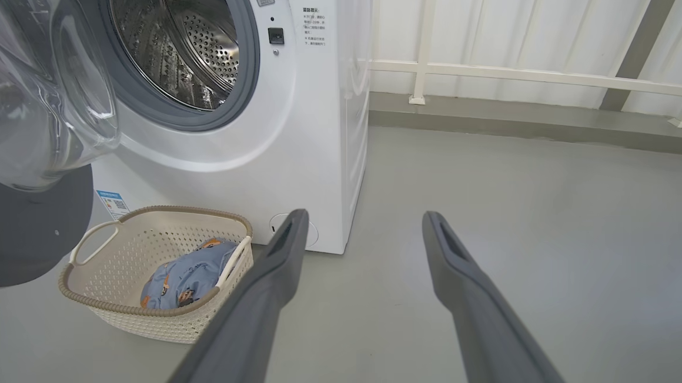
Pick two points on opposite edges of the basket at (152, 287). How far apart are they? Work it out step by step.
Physical span ≈ 23.9 cm
Edges: (143, 335), (169, 206)
Apparent span = √((169 − 143)² + (335 − 206)²) = 132 px
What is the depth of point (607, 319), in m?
0.524
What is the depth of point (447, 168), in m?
0.954
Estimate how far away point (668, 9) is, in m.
0.934
